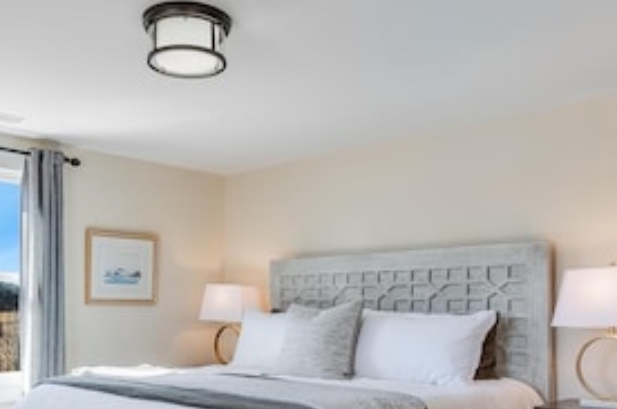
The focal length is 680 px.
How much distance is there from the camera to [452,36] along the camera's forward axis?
9.90 feet

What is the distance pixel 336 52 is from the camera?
317 centimetres

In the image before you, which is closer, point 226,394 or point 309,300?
point 226,394

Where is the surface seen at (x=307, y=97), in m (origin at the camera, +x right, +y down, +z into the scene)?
(-0.02, -0.56, 3.79)

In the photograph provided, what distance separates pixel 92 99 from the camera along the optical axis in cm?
375

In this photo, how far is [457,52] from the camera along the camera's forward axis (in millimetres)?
3188

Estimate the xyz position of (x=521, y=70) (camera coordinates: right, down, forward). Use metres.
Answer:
(1.00, -0.61, 3.43)

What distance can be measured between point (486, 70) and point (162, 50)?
5.26 feet

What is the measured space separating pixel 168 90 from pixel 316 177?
1764 mm

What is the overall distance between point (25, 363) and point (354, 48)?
2.96m

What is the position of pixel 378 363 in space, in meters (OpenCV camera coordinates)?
(0.40, 0.91, 3.79)

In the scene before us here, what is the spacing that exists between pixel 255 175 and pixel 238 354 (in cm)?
172

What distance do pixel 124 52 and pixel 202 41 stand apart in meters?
0.62

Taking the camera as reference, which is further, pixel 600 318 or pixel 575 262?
pixel 575 262

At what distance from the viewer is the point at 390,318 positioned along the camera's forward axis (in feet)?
13.0

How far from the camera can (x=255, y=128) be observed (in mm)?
4385

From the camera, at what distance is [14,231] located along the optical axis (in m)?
4.49

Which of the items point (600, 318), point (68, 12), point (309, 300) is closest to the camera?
point (68, 12)

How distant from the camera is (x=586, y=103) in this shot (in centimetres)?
389

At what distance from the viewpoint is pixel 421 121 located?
14.1 ft

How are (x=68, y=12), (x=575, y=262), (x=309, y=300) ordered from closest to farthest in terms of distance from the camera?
(x=68, y=12) → (x=575, y=262) → (x=309, y=300)

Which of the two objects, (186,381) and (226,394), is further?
(186,381)

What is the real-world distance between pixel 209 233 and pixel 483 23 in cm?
329
